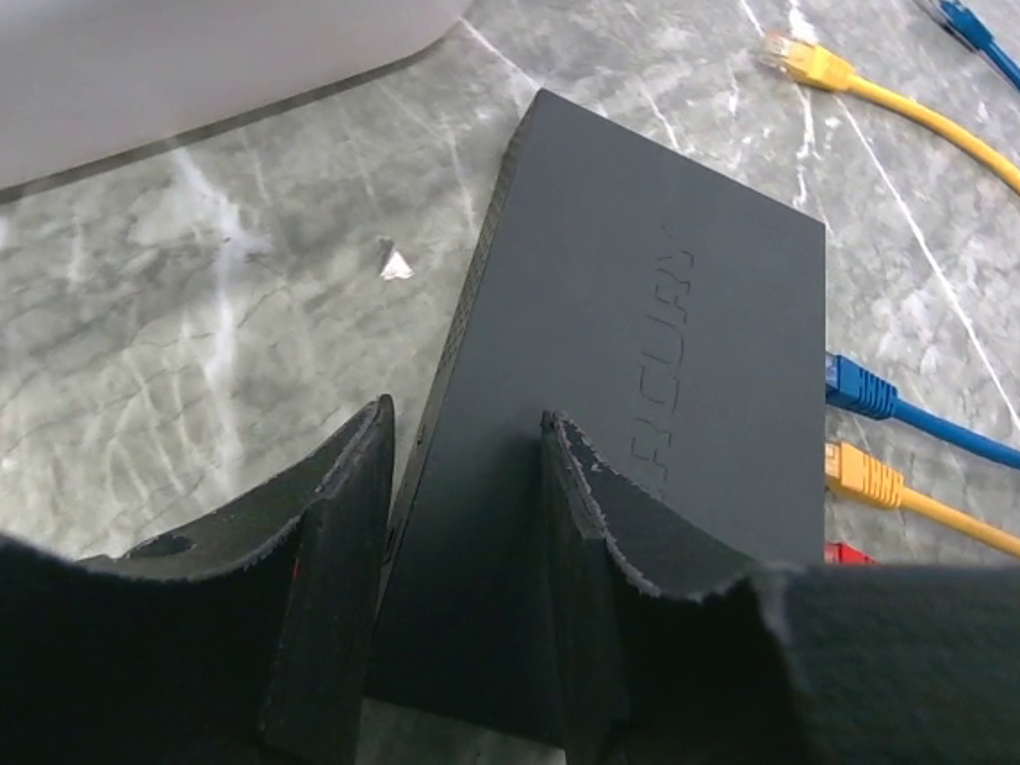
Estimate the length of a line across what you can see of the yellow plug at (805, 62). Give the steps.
Physical size: about 3.8 cm
Endpoints: (764, 49), (852, 77)
Apparent size = sqrt((852 - 764)^2 + (77 - 49)^2) = 92 px
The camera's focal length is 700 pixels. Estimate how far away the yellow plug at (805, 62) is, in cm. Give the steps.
Distance from the camera = focal length * physical size / apparent size = 700 * 3.8 / 92 = 28.9 cm
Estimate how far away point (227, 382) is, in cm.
16.1
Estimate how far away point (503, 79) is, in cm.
23.2
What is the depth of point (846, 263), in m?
0.250
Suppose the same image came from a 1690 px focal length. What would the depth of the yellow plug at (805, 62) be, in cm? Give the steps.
Distance from the camera = focal length * physical size / apparent size = 1690 * 3.8 / 92 = 69.8 cm
